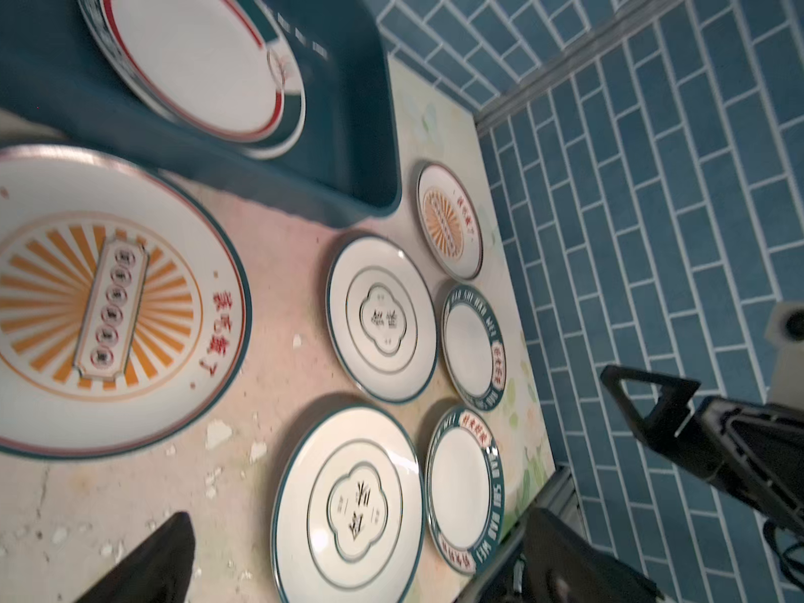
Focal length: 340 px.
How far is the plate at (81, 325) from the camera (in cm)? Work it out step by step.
Actual size ≈ 17.4 cm
Edge pixels: (69, 146), (69, 457)
Size in the image = 457 − 146 = 311 px
Distance = focal length × actual size / size in the image = 340 × 17.4 / 311 = 19.0 cm
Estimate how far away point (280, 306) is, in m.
0.31
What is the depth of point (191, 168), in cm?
24.1
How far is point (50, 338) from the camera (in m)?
0.20
